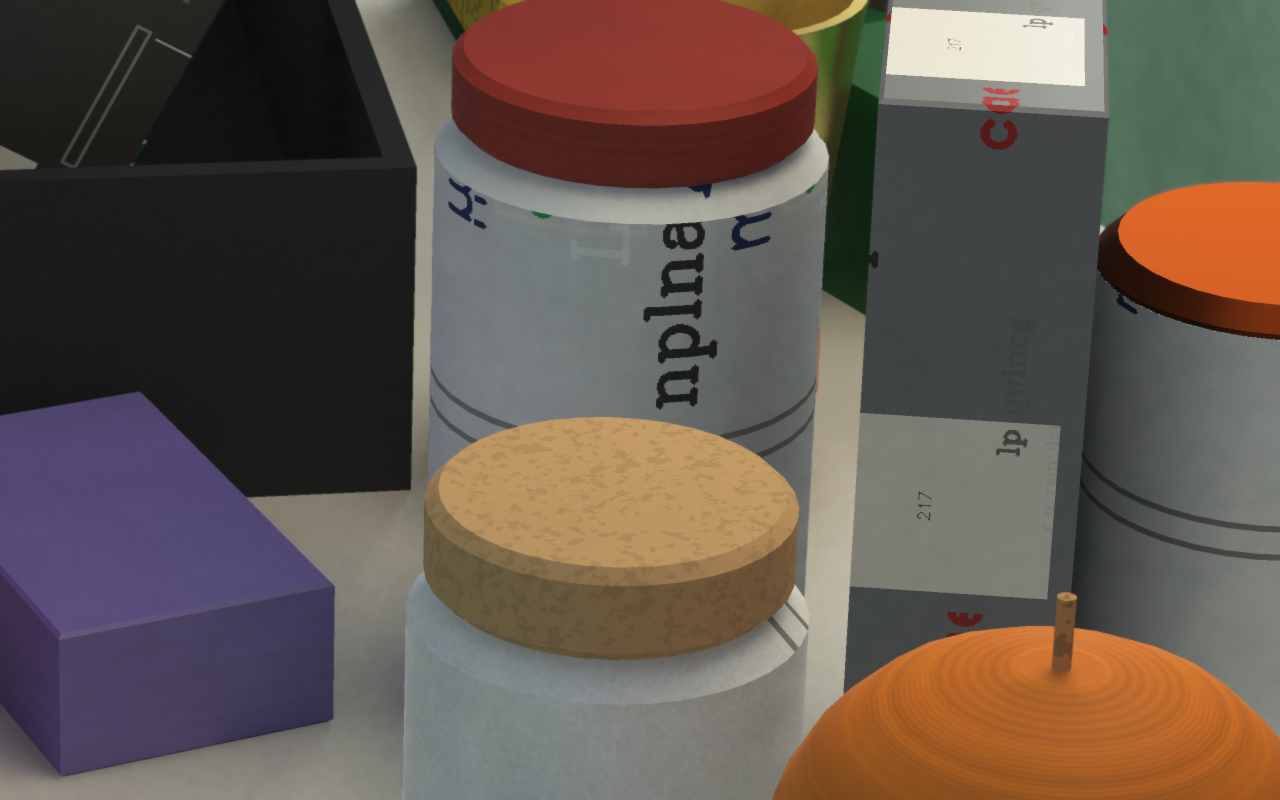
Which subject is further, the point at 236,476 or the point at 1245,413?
the point at 236,476

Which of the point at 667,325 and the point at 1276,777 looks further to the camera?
the point at 667,325

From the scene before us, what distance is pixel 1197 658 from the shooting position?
0.907 metres

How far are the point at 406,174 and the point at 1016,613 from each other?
240mm

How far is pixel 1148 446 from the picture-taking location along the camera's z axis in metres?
0.897

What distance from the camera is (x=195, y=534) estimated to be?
98.8cm

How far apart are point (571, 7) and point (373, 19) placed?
40.2cm

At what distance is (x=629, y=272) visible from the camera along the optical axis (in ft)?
2.983

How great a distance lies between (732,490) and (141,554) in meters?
0.258

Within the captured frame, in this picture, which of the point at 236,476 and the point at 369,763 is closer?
the point at 369,763

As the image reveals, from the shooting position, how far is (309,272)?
3.464ft

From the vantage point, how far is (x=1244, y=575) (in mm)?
898

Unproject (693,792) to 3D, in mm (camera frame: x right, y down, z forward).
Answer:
(8, 58, 736)

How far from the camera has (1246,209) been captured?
3.018 feet

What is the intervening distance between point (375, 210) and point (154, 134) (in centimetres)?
21.6

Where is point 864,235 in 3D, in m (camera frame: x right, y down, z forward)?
(0.052, -0.038, 1.170)

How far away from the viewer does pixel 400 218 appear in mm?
1054

